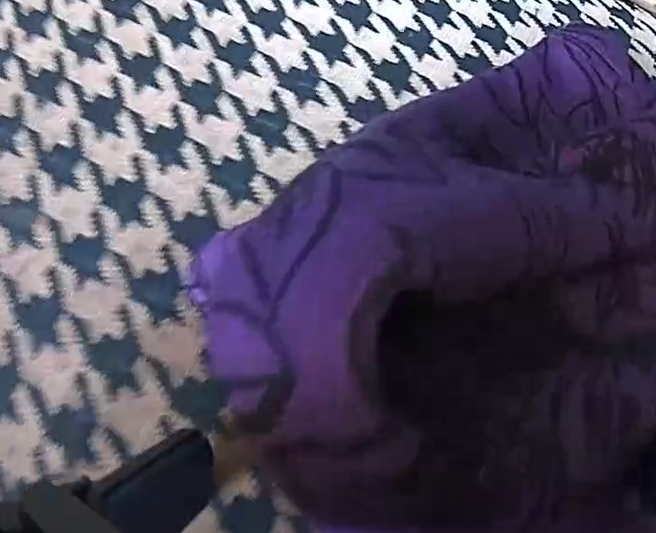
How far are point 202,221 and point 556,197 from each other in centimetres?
9.8

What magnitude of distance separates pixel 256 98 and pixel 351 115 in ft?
0.104

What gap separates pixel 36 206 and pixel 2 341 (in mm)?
42

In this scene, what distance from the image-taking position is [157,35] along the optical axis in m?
0.224

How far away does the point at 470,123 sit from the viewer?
0.197 m

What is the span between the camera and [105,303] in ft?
0.575

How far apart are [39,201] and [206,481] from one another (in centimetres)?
10.1

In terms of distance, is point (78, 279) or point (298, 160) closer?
point (78, 279)

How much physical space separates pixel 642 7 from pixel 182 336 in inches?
10.48

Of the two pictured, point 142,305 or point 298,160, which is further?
point 298,160

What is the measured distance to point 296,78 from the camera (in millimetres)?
224

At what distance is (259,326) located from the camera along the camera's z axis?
10.0 cm

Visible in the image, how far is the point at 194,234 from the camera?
0.190 meters

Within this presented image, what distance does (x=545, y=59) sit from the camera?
0.748 ft

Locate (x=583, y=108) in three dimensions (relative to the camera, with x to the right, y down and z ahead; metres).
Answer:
(0.083, -0.053, 0.211)

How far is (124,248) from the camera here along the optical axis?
0.184 metres

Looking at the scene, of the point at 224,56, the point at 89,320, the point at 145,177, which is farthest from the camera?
the point at 224,56

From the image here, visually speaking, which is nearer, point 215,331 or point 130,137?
point 215,331

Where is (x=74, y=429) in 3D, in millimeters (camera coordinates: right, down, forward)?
(-63, 39, 157)

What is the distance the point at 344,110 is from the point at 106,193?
8.1cm

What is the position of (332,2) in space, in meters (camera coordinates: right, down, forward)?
(-0.001, -0.100, 0.245)

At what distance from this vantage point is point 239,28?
230 mm

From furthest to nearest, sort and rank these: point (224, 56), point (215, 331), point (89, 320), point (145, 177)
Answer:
1. point (224, 56)
2. point (145, 177)
3. point (89, 320)
4. point (215, 331)
